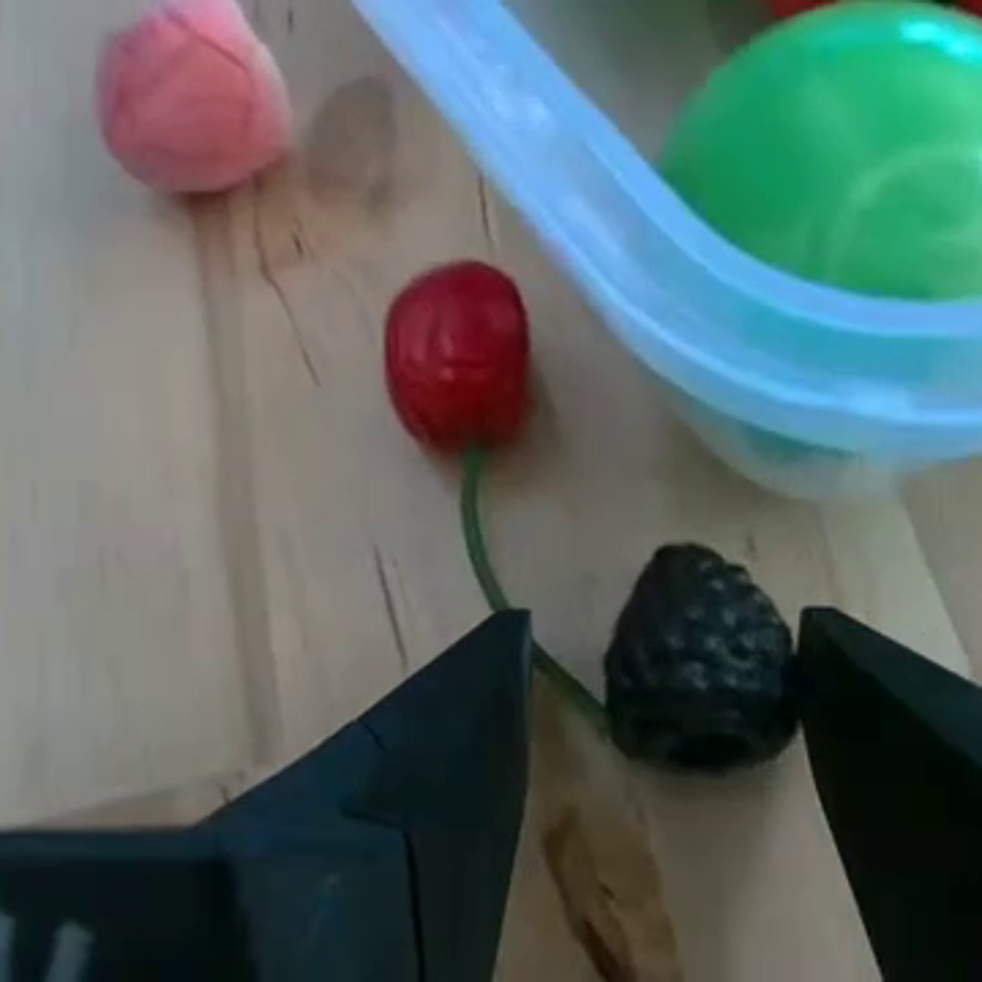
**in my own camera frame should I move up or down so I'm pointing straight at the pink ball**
up

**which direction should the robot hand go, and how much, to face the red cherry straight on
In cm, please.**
2.7 cm left; 3.2 cm up

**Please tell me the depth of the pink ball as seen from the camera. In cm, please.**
13.3 cm

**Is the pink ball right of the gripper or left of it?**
left

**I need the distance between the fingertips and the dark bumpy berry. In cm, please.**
0.7 cm

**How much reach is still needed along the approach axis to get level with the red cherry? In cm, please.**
2.0 cm

